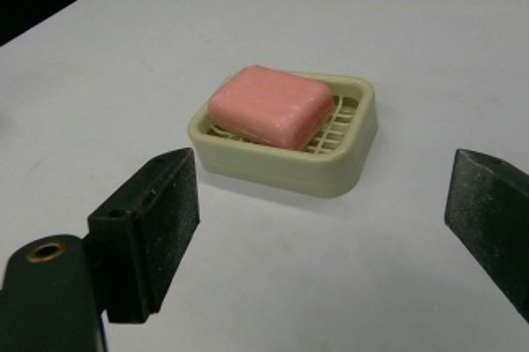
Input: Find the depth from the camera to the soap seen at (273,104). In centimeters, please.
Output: 23 centimeters
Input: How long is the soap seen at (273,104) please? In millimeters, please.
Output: 81 millimeters
